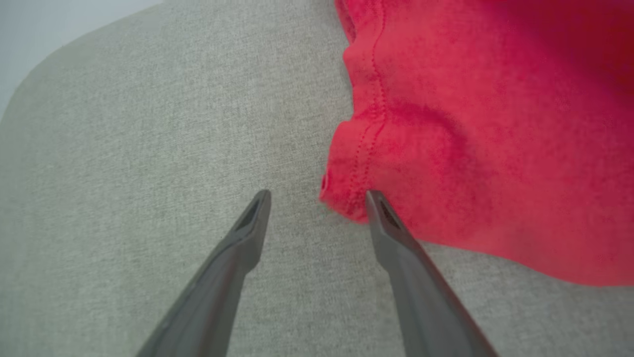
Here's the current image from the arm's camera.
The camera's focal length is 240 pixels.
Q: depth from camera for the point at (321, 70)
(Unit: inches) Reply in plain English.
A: The estimated depth of the point at (321, 70) from the camera is 4.9 inches.
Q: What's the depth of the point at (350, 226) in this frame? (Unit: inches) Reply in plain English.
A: The distance between the lens and the point at (350, 226) is 3.8 inches.
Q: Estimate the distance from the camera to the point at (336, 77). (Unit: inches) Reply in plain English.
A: The distance between the lens and the point at (336, 77) is 4.8 inches.
